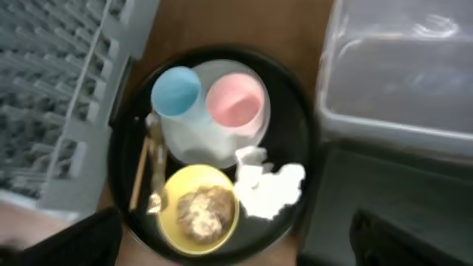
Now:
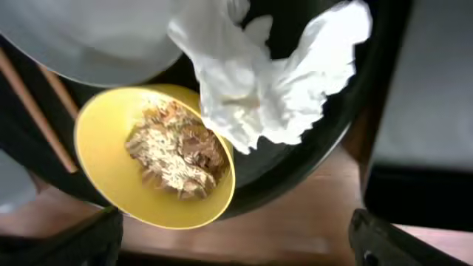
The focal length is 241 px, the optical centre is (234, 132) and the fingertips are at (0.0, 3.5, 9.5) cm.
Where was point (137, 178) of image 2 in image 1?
[175, 221]
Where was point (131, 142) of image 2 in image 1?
[182, 200]
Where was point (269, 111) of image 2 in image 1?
[262, 193]
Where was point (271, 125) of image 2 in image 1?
[261, 202]
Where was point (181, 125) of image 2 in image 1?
[216, 197]
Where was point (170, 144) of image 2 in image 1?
[206, 205]
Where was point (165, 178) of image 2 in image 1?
[193, 223]
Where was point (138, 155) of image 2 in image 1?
[182, 208]
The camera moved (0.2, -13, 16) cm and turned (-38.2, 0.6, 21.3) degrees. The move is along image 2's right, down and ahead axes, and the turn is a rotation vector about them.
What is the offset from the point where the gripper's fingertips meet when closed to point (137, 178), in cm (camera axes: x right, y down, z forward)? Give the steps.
Same point in image 1: (175, 221)
Lens distortion: small
With the camera's turn undone = (175, 221) rotated by (38.2, -0.6, -21.3) degrees = (180, 74)
Parallax in y = 74 - 178 = -104 px
Pixels from centre = 74 - 132 = -58 px
Depth = (focal length * move down - pixels from centre * move ahead) / parallax = (241 * (-13) - (-58) * 16) / (-104) = (-3133 - (-928)) / (-104) = -2205 / (-104) = 21.2 cm
Right of the camera = (x - centre x) * depth / focal length = (137 - 234) * 21.2 / 241 = -8.5 cm
Down from the camera = (y - centre y) * depth / focal length = (178 - 132) * 21.2 / 241 = 4.0 cm
Offset = (right, down, depth) - fingertips = (-8.5, 4.0, 21.2) - (0.0, 3.5, 9.5) = (-8.5, 0.5, 11.7) cm
Between the fingers? no
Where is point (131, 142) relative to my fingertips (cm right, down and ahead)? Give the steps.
Same point in image 1: (182, 200)
Lens distortion: small
With the camera's turn undone = (182, 200) rotated by (38.2, -0.6, -21.3) degrees = (176, 52)
Parallax in y = 52 - 142 = -90 px
Pixels from centre = 52 - 132 = -80 px
Depth = (focal length * move down - pixels from centre * move ahead) / parallax = (241 * (-13) - (-80) * 16) / (-90) = (-3133 - (-1280)) / (-90) = -1853 / (-90) = 20.6 cm
Right of the camera = (x - centre x) * depth / focal length = (131 - 234) * 20.6 / 241 = -8.8 cm
Down from the camera = (y - centre y) * depth / focal length = (142 - 132) * 20.6 / 241 = 0.9 cm
Offset = (right, down, depth) - fingertips = (-8.8, 0.9, 20.6) - (0.0, 3.5, 9.5) = (-8.8, -2.6, 11.1) cm
Between the fingers? no
